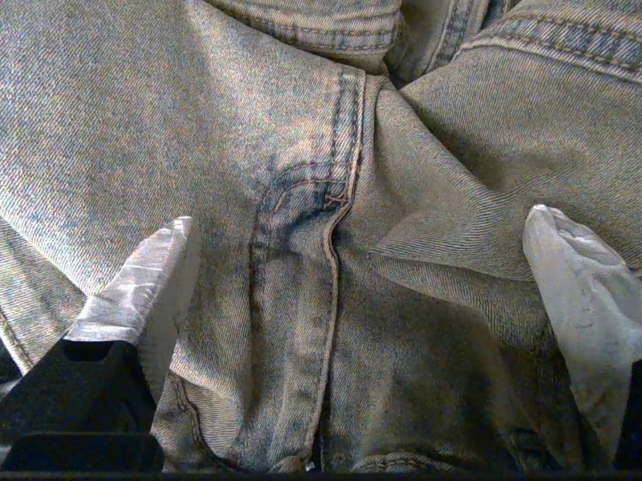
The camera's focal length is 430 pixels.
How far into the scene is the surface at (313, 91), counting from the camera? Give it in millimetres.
Close to 158 millimetres.
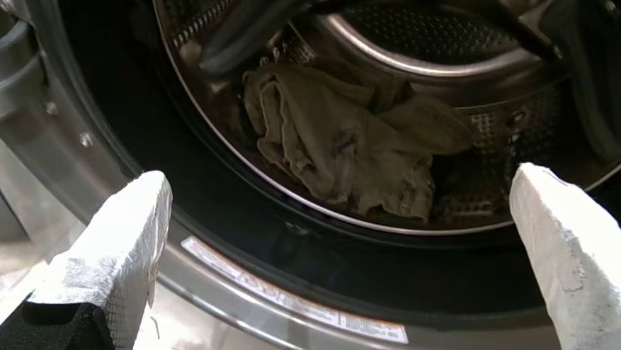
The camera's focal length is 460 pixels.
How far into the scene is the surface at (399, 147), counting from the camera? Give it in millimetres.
Close to 595 millimetres.
